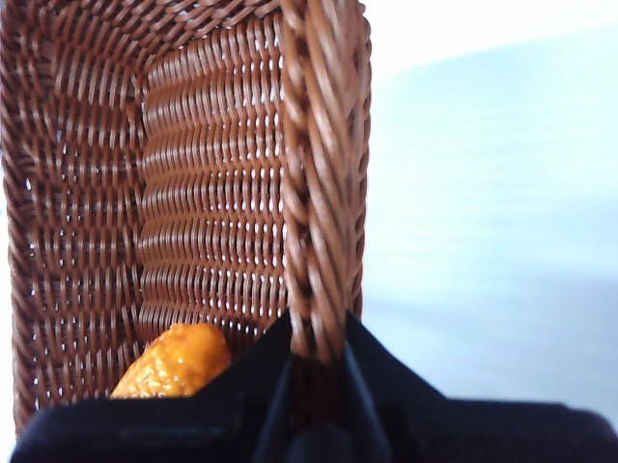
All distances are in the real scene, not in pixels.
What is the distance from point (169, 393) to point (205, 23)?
15.9 cm

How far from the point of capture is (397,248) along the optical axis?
31.2cm

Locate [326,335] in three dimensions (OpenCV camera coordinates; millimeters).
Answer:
(2, 25, 103)

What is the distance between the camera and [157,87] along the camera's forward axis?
230mm

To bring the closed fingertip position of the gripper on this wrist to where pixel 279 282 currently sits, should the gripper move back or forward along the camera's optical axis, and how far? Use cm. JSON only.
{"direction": "forward", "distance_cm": 5.1}

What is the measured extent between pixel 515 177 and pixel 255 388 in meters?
0.249

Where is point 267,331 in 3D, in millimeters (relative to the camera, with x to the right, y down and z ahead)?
(-12, 25, 109)

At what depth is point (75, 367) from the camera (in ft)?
0.702

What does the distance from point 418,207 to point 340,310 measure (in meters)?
0.220

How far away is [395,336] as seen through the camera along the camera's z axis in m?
0.292

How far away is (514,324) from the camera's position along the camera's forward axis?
0.251 m

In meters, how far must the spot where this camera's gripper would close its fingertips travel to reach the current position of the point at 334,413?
0.023

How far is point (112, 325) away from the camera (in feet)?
0.744

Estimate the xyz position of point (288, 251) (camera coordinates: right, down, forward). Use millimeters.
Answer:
(-7, 5, 105)

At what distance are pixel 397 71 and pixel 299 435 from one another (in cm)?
33.8

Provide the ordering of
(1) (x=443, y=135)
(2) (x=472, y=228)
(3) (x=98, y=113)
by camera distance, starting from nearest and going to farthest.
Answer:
(3) (x=98, y=113) → (2) (x=472, y=228) → (1) (x=443, y=135)

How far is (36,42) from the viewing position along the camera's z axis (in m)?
0.206

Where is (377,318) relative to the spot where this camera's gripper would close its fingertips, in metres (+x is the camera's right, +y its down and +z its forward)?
(0.041, 0.032, 0.180)

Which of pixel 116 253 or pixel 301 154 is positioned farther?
pixel 116 253

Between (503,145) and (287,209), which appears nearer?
(287,209)

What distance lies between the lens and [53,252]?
214 millimetres

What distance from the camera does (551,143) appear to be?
273 mm

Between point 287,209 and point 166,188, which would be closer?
point 287,209

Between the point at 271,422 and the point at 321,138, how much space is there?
0.061 meters

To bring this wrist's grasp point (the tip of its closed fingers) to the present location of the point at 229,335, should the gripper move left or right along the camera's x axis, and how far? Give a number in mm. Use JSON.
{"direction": "left", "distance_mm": 39}

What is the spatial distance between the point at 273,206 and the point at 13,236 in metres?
0.127

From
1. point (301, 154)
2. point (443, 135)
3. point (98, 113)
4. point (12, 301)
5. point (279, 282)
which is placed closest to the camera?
point (301, 154)
